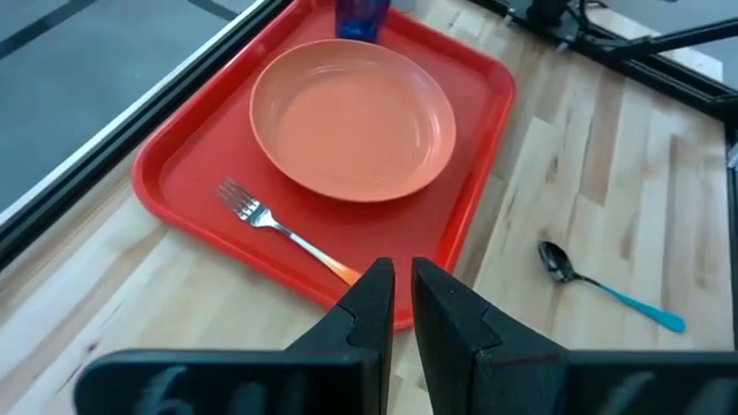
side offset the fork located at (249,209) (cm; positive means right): -14.3
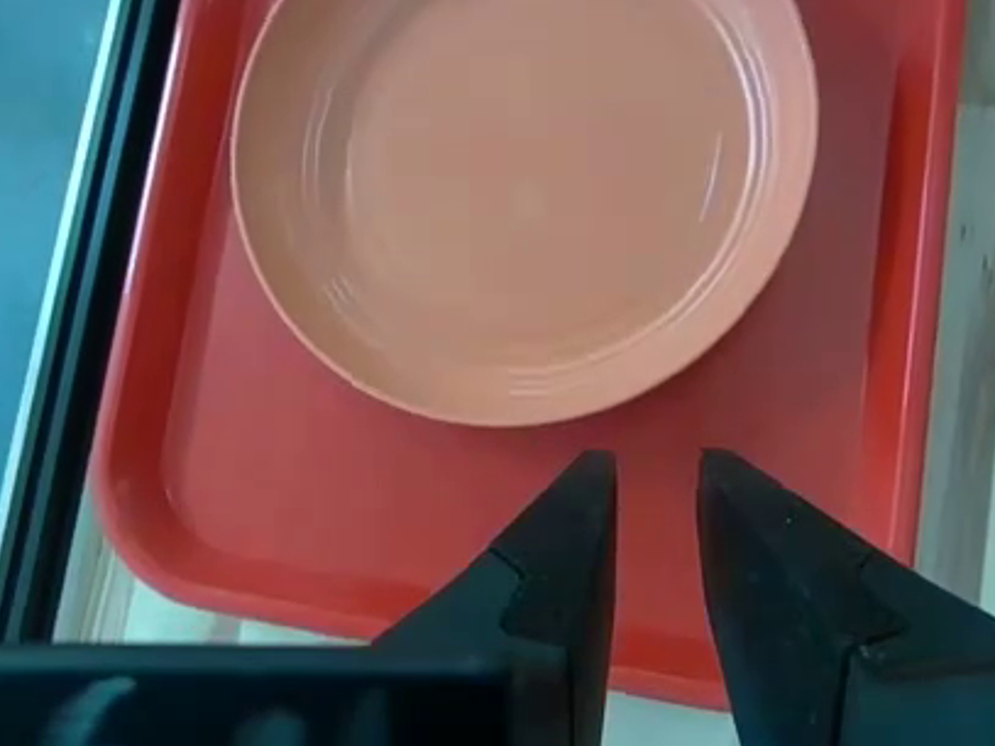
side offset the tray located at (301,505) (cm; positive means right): -14.3
